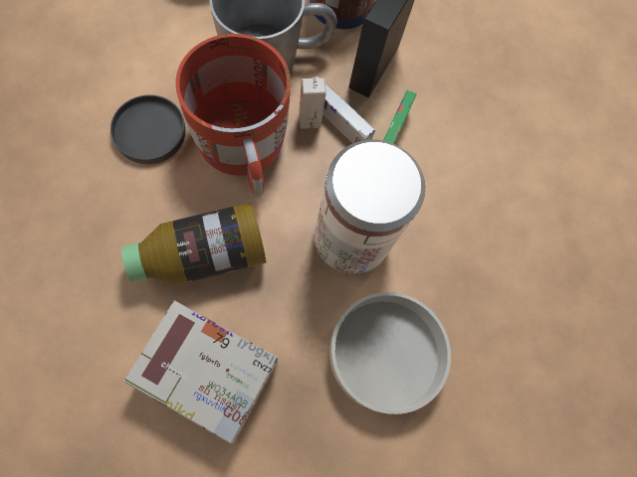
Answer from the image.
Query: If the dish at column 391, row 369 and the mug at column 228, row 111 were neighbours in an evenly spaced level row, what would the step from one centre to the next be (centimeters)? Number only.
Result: 23.3
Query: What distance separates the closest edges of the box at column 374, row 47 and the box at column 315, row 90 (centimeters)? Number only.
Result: 4.0
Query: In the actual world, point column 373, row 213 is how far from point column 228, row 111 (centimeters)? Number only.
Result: 21.7
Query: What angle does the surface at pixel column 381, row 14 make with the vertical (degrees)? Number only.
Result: 90
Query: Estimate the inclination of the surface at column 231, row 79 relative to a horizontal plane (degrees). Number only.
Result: 86
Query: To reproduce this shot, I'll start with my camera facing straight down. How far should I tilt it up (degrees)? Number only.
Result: 18
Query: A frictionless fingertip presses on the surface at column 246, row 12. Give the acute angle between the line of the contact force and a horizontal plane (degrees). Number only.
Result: 5
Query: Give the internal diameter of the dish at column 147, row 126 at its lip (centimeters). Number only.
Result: 6.3
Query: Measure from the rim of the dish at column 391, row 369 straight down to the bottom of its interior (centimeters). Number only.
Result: 2.2
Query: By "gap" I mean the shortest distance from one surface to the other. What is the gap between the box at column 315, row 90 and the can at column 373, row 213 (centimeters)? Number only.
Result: 7.8
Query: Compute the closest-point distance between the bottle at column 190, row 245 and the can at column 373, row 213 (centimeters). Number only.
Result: 4.5
